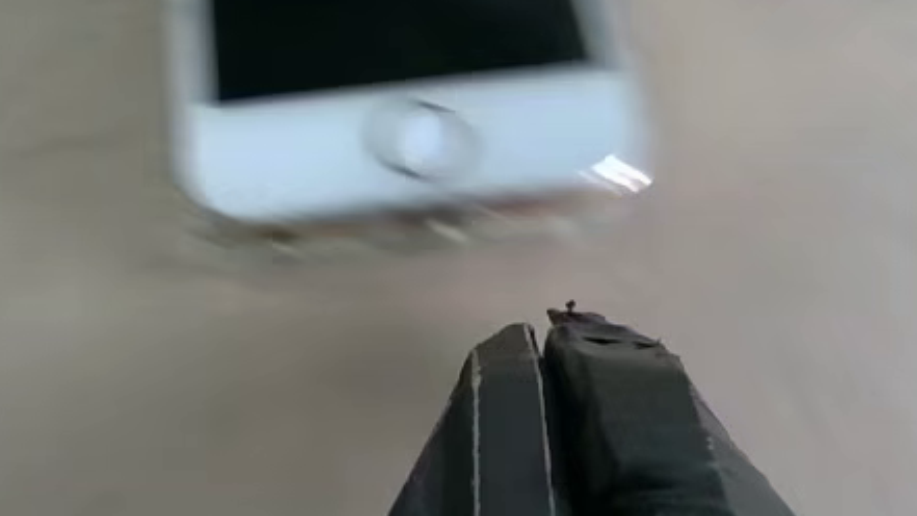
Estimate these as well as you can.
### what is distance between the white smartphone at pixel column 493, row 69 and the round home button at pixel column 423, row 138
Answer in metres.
0.014 metres

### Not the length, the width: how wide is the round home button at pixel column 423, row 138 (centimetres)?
1.3 centimetres

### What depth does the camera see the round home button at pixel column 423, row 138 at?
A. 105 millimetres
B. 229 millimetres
A

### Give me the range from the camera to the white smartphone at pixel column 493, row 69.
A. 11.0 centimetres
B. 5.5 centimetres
A

